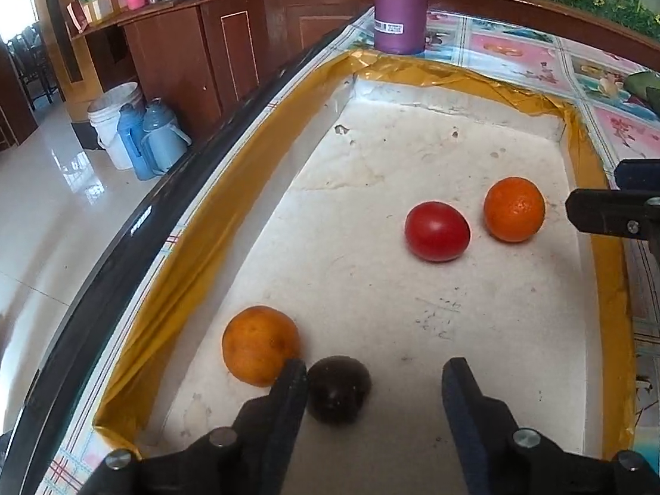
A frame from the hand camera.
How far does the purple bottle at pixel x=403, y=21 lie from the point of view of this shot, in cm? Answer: 34.4 cm
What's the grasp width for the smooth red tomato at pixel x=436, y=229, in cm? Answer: 3.3 cm
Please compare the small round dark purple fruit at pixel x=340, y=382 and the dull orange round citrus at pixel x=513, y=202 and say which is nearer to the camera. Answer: The small round dark purple fruit
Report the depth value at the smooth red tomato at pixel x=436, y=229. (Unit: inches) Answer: 6.7 in
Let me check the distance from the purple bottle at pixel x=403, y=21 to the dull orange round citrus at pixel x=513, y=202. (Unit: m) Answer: 0.301 m
